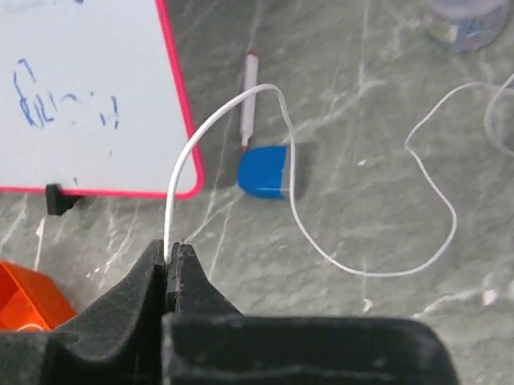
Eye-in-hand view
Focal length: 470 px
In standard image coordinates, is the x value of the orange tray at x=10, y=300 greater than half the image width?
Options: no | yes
no
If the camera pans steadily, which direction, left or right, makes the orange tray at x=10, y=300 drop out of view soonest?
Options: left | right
right
